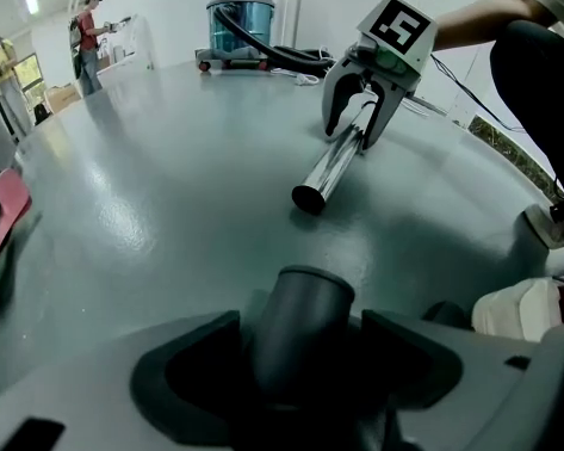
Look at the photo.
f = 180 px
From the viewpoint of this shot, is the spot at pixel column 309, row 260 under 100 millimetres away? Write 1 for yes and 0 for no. 0
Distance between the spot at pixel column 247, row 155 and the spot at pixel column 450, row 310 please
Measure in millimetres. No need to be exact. 260 millimetres
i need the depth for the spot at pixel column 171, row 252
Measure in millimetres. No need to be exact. 135 millimetres
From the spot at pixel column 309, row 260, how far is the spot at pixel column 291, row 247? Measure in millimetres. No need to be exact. 18 millimetres
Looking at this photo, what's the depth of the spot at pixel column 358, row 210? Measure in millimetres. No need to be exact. 170 millimetres
